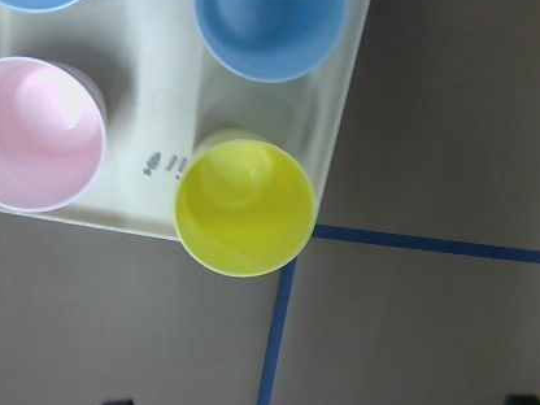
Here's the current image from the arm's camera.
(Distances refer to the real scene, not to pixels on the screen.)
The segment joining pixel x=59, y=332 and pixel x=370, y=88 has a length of 27cm.
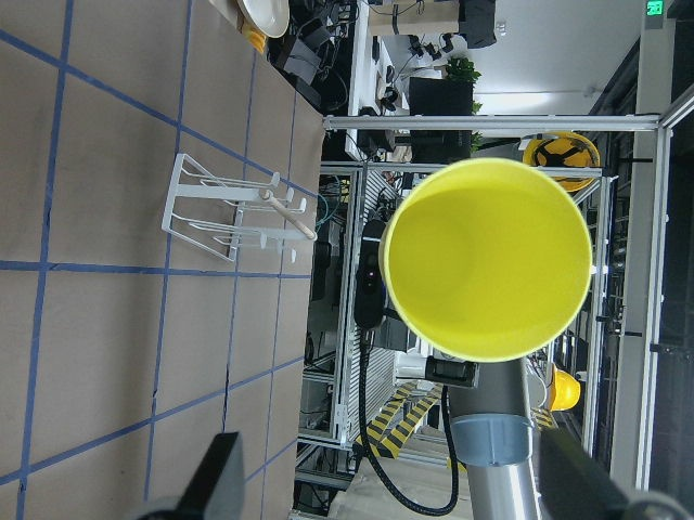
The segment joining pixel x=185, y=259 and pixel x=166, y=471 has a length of 36cm.
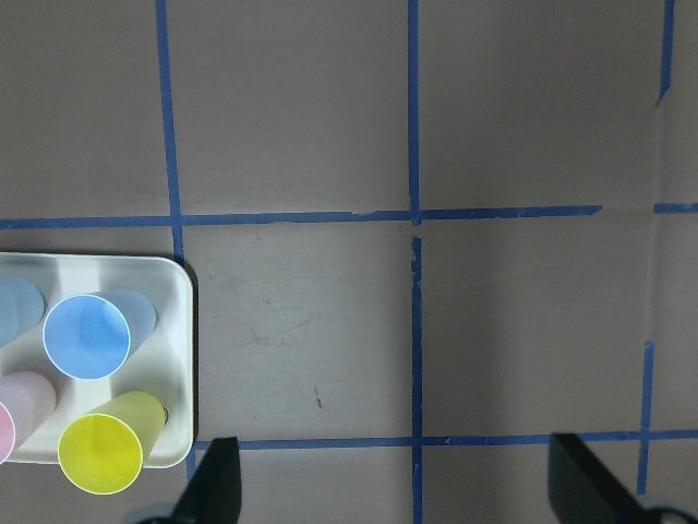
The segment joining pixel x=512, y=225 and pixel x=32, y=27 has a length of 50cm.
